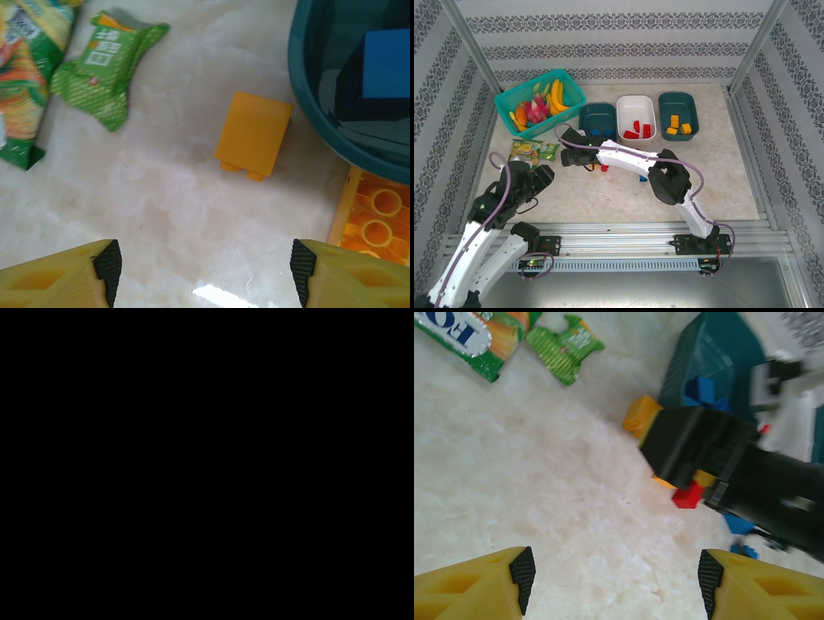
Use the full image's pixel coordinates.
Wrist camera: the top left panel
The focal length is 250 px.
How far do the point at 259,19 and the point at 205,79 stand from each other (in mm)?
53

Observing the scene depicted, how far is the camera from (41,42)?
0.610 feet

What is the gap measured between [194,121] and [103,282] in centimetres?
11.7

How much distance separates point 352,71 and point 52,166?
0.225m

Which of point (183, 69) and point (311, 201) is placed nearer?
point (311, 201)

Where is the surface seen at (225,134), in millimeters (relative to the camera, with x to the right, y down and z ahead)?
(11, -12, 137)

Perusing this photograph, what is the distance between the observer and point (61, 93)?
0.637ft

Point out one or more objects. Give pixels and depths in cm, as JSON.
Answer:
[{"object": "green snack packet", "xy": [105, 64], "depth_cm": 17.3}, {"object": "orange lego", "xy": [253, 133], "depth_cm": 13.2}, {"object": "dark teal tray", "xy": [304, 70], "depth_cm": 9.3}]

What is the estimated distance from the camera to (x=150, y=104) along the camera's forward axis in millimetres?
184

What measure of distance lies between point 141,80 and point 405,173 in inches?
6.56

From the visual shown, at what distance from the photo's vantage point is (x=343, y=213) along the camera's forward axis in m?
0.131

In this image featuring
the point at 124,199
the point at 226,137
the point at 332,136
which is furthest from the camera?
the point at 124,199

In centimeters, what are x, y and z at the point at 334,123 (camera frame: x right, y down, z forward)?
(7.6, -1.9, 14.7)

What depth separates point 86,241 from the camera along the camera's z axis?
19.5cm

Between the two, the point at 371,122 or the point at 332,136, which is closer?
the point at 332,136

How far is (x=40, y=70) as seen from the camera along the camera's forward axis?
0.189 metres

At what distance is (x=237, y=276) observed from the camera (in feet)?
0.533

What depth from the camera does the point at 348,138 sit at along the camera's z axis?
14.4 cm
